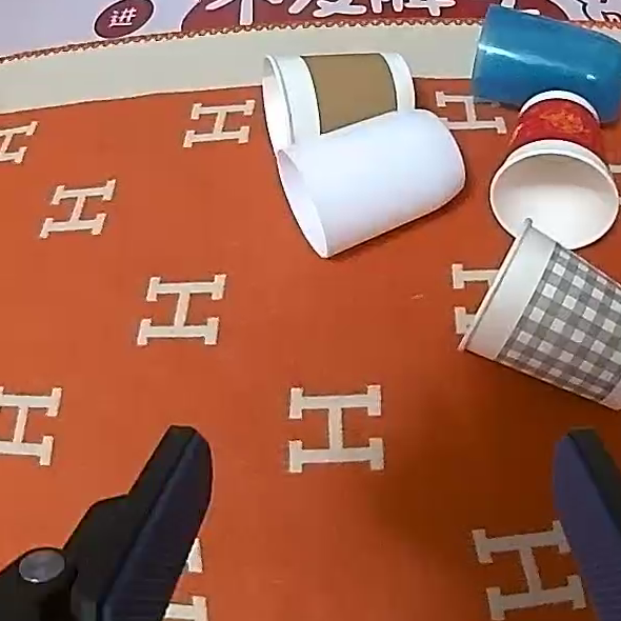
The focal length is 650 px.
### If the image were flipped horizontally, which would be further left, the plain white cup at (357, 181) or the grey checked paper cup at (556, 319)?
The grey checked paper cup

### Splitting the image with a vertical line between the grey checked paper cup at (556, 319) and the plain white cup at (357, 181), is the grey checked paper cup at (556, 319) in the right or left part?
Right

### If x were measured leftward from the right edge, which of the blue cup at (526, 54) and the image centre would have the higher x, the centre or the object?
The centre

### Would tapping the blue cup at (526, 54) from the left move it closer to the middle of the image?
No

